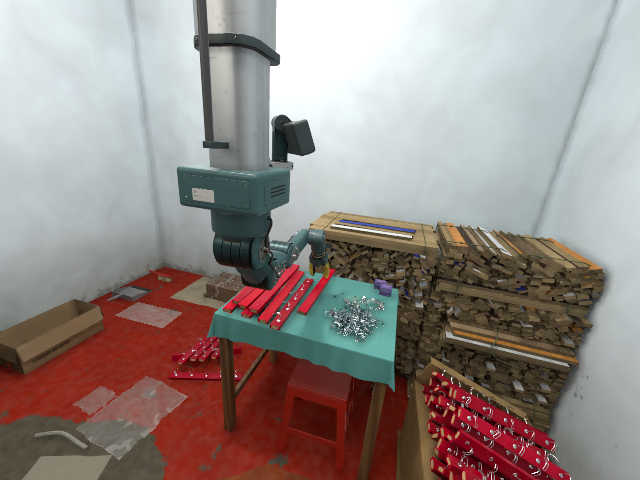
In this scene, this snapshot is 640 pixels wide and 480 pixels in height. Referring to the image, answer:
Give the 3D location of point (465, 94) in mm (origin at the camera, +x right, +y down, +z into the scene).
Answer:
(963, -963, 1786)

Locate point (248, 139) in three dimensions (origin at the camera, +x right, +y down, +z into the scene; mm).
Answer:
(-138, -194, 520)

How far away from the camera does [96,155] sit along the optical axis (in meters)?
2.222

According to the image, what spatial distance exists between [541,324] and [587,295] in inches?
9.27

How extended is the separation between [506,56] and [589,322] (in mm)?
1579

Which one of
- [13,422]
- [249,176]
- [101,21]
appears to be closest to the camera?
[249,176]

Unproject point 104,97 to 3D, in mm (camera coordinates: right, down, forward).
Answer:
(-1764, -1166, 2209)

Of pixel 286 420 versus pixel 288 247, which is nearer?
pixel 288 247

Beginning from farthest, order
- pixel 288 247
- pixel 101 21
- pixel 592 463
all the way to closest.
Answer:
pixel 101 21 > pixel 592 463 > pixel 288 247

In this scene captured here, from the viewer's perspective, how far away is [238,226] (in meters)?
0.565

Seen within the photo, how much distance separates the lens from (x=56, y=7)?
1.836 metres

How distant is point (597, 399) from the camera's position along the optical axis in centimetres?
116.6

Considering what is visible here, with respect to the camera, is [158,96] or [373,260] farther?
[158,96]

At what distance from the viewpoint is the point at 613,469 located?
104.1 cm

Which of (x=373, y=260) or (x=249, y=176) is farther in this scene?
(x=373, y=260)

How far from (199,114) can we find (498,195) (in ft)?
8.223

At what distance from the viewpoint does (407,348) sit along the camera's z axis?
164.1 centimetres

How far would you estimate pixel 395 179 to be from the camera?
6.800 ft

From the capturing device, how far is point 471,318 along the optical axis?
1.458m

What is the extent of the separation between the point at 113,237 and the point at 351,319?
8.066ft

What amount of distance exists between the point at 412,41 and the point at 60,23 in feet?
7.932

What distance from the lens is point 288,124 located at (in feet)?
2.217

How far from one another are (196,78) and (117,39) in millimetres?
687
